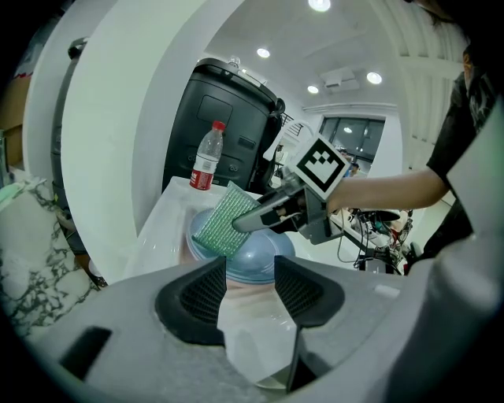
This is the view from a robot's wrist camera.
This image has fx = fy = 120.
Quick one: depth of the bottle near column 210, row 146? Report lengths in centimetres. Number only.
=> 28.8
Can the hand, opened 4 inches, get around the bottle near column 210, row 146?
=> Yes
